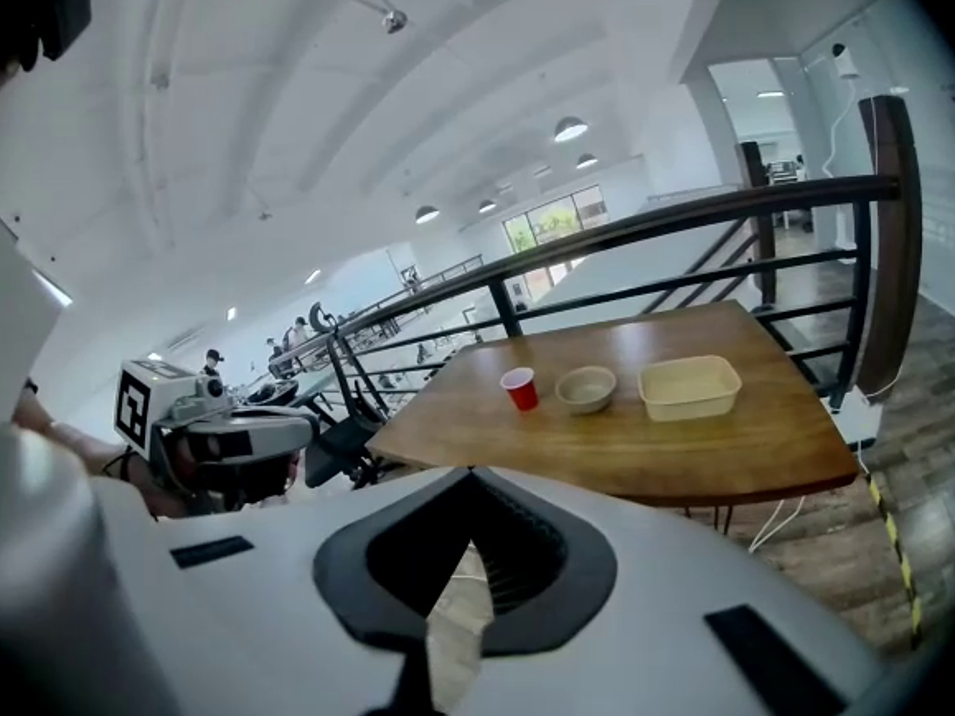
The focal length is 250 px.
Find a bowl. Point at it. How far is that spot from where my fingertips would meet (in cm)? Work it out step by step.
Where the fingertips would meet: pixel (455, 466), depth ≈ 10.7 cm
Bowl: pixel (584, 390), depth ≈ 46.6 cm
Ahead = object depth - fingertip depth = 46.6 - 10.7 = 35.9 cm
Right of the fingertips ≈ 23.3 cm
Down from the fingertips ≈ 2.9 cm
Total distance = √(ahead² + right² + down²) = √(35.9² + 23.3² + 2.9²) = 42.9 cm
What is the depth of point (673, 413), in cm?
31.5
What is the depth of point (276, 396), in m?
1.527
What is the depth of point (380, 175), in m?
4.518
